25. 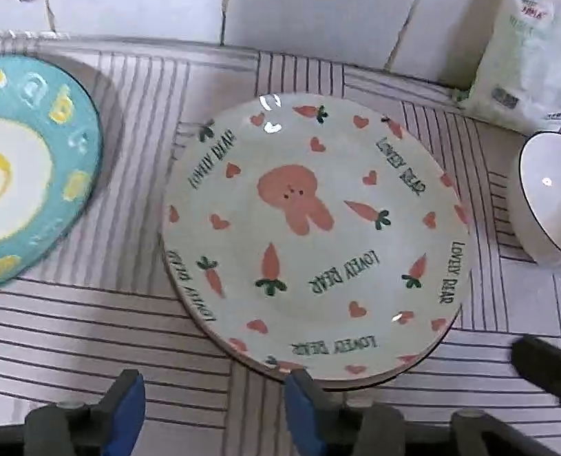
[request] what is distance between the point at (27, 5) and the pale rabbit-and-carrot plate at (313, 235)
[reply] 0.294 metres
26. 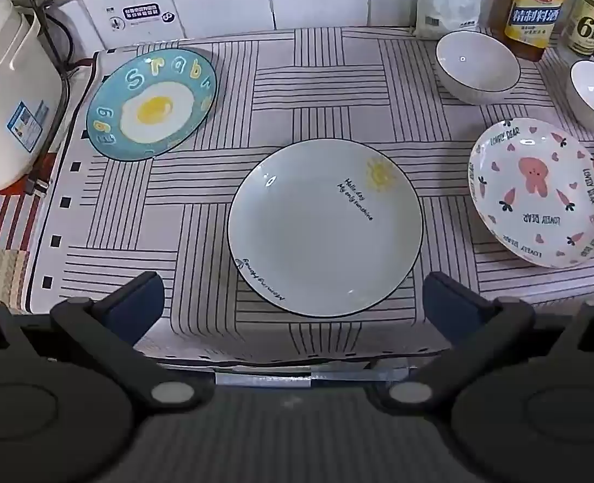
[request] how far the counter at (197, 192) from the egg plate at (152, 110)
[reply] 0.161 metres
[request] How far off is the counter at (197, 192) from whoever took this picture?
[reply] 0.513 metres
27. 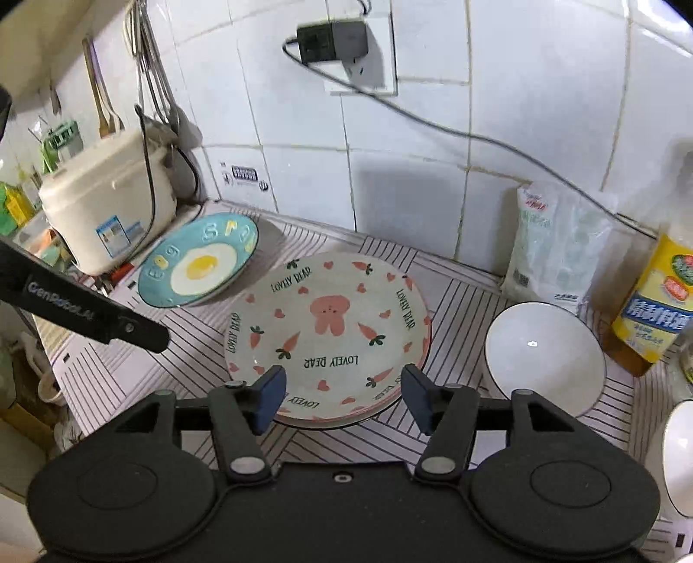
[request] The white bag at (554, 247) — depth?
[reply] 0.266 metres
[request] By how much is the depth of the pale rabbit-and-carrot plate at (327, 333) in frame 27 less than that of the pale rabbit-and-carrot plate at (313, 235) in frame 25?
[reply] 0.053 metres
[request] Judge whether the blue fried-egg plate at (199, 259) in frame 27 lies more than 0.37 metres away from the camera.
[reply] yes
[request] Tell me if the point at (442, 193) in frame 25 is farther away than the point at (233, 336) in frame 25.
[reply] yes
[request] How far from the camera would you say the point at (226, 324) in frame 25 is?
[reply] 0.315 metres
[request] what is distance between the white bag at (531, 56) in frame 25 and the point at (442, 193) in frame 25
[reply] 0.140 metres
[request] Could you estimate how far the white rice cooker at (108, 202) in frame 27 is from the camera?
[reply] 0.420 metres
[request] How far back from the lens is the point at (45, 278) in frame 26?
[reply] 0.481 metres
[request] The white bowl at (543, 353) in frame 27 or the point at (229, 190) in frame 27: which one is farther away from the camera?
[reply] the point at (229, 190) in frame 27
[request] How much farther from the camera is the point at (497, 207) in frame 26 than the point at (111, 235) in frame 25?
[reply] 0.100 metres
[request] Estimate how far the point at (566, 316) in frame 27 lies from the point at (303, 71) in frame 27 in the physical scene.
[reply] 0.404 metres
